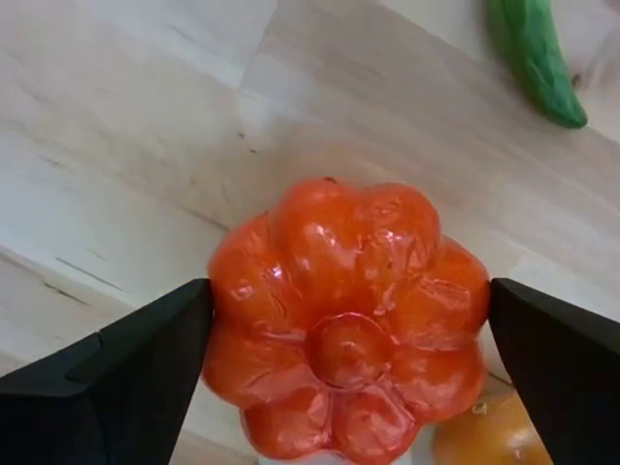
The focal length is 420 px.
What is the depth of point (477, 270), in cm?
10.3
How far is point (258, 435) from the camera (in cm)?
10.3
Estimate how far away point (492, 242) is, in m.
0.147
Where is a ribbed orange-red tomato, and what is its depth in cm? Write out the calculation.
Position in the image: (344, 362)
Edge pixels: (216, 314), (479, 328)
Apparent span = sqrt((479 - 216)**2 + (328 - 314)**2) = 263 px
True span ~ 6.3 cm
Depth = focal length * true span / apparent span = 420 * 6.3 / 263 = 10.1 cm
